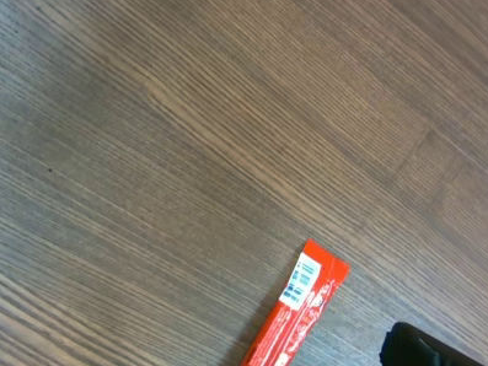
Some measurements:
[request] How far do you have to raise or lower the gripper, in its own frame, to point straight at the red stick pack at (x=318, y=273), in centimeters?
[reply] down: 7.8cm
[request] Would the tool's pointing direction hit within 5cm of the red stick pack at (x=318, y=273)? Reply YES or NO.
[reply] NO
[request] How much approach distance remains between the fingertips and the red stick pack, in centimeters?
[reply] roughly 13.7cm
